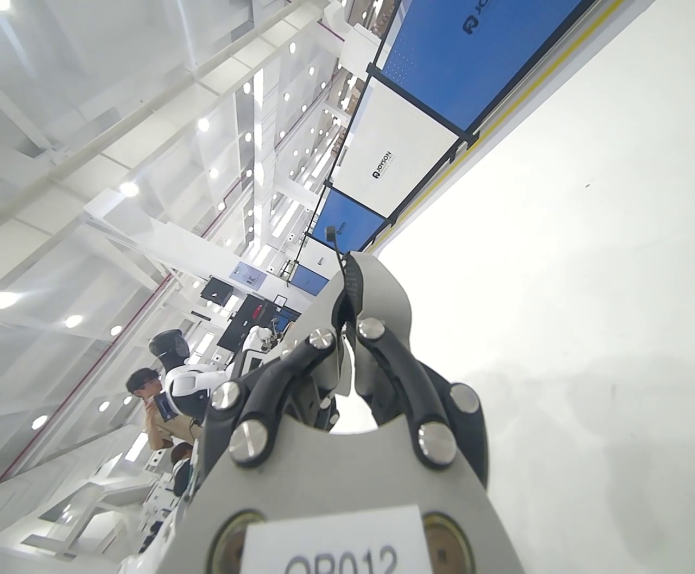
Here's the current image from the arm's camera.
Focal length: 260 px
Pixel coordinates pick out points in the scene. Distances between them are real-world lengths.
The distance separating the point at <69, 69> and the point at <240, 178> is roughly 3.54 m.
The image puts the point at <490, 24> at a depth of 1.58 m.
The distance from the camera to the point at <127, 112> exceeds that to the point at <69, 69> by 0.95 m.
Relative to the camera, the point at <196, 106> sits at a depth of 5.10 m.
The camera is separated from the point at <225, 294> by 5.69 m.
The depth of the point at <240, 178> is 7.02 m.
